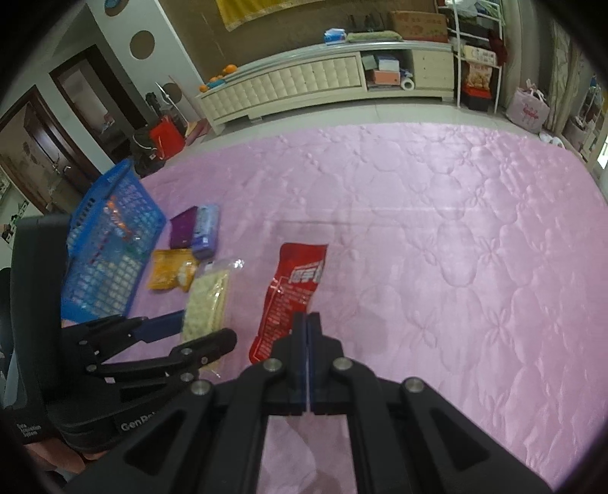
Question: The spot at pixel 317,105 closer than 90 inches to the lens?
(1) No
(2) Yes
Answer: (2) Yes

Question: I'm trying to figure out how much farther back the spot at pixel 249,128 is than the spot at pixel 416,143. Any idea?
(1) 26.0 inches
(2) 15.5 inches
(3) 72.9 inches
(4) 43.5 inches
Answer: (4) 43.5 inches

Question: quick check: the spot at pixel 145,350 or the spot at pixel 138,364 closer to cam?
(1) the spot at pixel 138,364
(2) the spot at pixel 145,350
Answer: (1) the spot at pixel 138,364

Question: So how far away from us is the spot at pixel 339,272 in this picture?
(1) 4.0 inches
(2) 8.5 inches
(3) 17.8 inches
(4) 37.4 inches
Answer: (2) 8.5 inches

